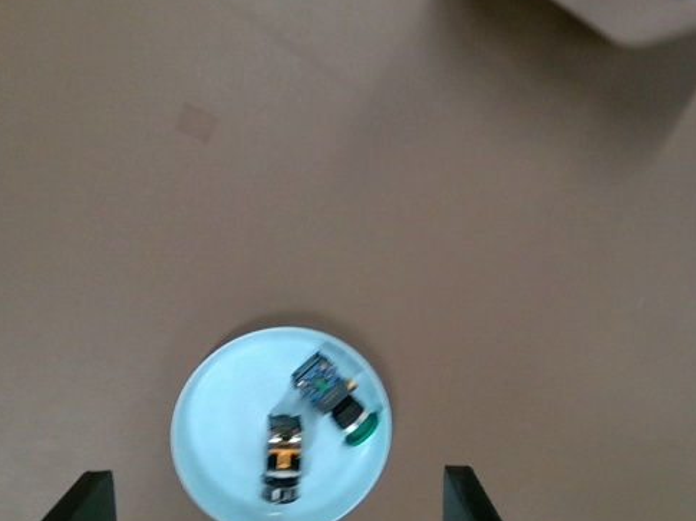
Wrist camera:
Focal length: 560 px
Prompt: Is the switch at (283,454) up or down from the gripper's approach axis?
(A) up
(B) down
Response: (B) down

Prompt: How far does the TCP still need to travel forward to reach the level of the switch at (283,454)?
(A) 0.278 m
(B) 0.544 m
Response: (A) 0.278 m

